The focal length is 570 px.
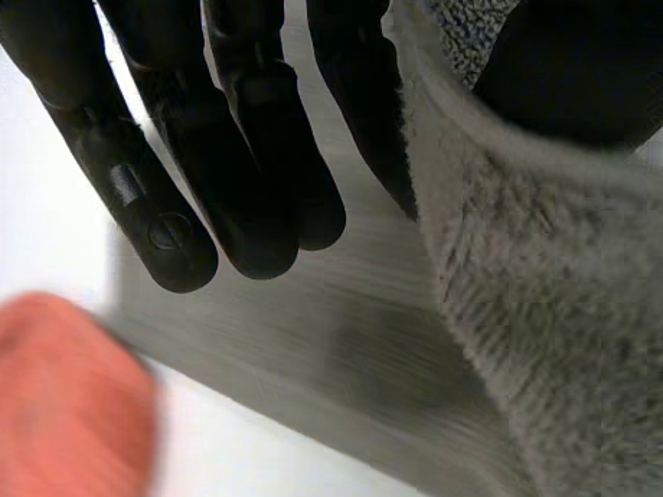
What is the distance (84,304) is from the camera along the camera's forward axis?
0.37 m

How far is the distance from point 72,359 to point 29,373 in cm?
7.0

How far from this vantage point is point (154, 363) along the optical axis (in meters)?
0.31

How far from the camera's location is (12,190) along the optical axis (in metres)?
0.50

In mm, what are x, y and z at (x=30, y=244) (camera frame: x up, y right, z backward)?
(3, -241, -450)

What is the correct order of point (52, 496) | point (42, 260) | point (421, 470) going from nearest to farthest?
point (421, 470), point (52, 496), point (42, 260)

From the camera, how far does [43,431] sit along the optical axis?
29.2 centimetres

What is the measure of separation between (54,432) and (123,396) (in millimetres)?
42

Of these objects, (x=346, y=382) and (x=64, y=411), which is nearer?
(x=346, y=382)

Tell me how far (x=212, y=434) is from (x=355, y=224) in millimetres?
124

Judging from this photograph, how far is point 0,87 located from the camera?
0.57 meters

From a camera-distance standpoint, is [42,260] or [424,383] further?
[42,260]

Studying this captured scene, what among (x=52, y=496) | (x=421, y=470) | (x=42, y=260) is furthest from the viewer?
(x=42, y=260)

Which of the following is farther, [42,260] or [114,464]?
[42,260]

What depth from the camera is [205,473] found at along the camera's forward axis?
0.27 m

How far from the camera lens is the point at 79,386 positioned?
0.29 m

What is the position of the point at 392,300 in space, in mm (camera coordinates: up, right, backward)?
(-22, 25, -233)

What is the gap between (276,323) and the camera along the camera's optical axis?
26.6cm

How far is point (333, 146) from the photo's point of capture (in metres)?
0.27

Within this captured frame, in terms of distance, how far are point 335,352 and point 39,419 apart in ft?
0.59

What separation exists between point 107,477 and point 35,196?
11.24 inches

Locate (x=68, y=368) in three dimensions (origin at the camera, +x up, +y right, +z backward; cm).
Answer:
(-6.7, -14.7, -31.0)

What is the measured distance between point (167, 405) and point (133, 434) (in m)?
0.02
